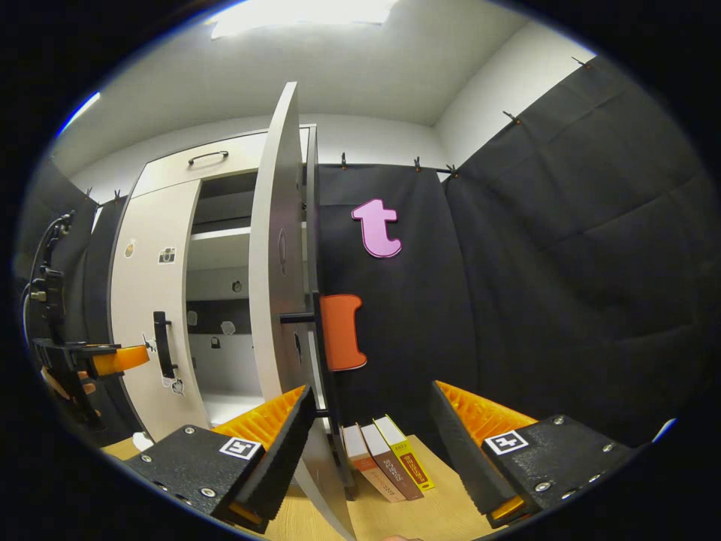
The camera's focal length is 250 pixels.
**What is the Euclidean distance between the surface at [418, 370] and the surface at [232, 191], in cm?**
79.7 centimeters

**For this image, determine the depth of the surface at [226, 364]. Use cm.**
55.5 centimeters

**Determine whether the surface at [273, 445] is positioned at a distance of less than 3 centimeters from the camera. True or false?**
false

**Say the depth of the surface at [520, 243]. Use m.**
0.620 meters

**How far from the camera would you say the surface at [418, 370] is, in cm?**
70.8 centimeters

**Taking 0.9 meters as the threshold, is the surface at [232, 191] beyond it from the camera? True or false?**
false

